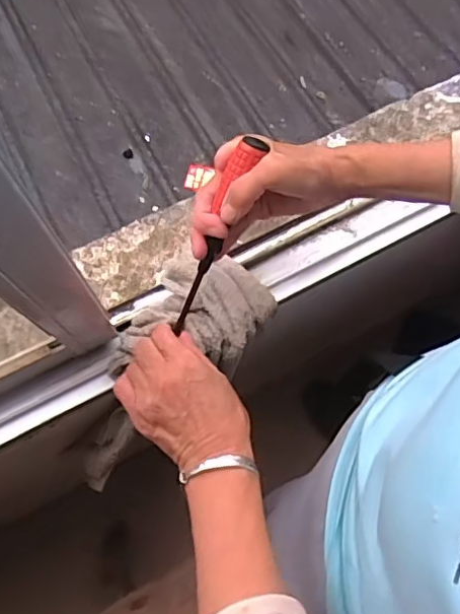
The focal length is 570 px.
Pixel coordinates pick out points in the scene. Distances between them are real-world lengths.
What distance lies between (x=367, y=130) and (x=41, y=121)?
66.57 inches

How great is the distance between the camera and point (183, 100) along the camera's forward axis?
206.3 cm

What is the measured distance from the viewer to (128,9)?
2.155 meters

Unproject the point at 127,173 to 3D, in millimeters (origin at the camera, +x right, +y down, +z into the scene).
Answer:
(-368, -478, 1973)

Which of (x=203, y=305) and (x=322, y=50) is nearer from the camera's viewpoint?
(x=203, y=305)

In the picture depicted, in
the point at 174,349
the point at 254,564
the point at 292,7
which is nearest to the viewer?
the point at 254,564

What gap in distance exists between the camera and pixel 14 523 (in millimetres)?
1451

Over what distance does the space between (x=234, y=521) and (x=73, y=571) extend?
1.283 m

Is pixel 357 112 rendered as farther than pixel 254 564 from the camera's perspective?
Yes

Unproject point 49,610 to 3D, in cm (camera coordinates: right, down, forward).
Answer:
(-45.1, 74.3, 151.1)

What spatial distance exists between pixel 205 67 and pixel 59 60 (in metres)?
0.567

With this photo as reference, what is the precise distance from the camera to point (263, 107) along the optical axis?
207.8 cm

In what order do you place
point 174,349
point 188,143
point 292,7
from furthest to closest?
point 292,7
point 188,143
point 174,349

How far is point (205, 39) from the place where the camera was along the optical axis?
6.957 ft

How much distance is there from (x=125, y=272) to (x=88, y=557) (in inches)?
46.62

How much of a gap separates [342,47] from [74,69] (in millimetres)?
1077

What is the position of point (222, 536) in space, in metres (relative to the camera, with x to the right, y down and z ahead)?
(-0.006, 0.150, 0.400)

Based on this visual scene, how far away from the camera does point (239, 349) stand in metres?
0.519

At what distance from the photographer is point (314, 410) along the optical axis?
4.762 ft

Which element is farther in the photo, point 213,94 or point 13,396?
point 213,94

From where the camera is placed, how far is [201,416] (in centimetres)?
44.2

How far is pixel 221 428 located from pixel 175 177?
1642 millimetres

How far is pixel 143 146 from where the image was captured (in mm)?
2002
